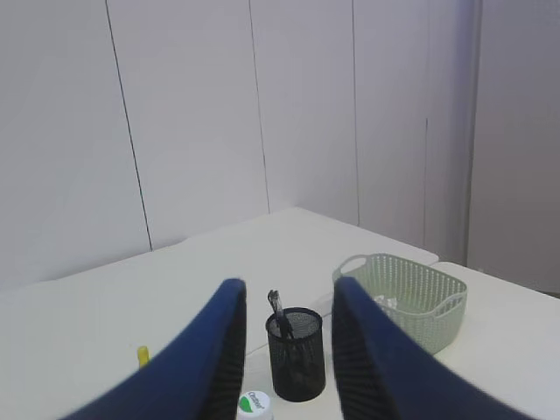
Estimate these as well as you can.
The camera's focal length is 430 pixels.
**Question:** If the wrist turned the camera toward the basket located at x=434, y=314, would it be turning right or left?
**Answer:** Right.

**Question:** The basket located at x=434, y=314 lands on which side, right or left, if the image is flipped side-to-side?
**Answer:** Left.

